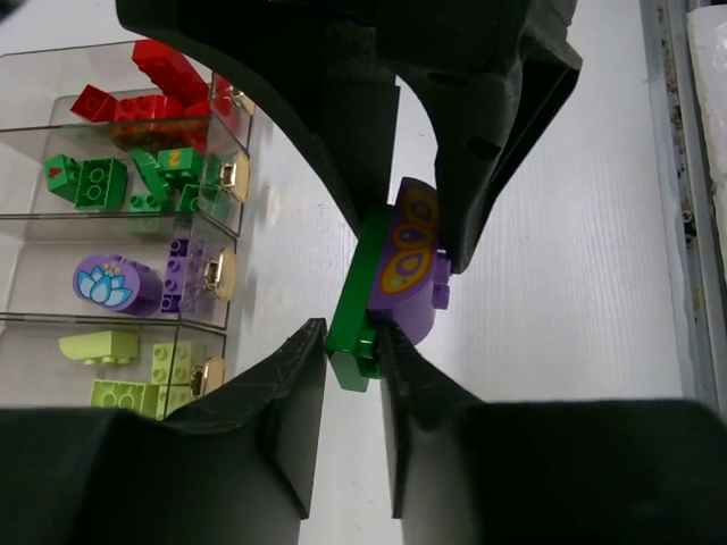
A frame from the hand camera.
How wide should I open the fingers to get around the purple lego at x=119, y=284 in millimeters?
42
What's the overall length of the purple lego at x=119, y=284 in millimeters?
70
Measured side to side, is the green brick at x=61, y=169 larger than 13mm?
Yes.
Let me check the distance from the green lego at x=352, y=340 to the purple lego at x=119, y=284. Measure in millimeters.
288
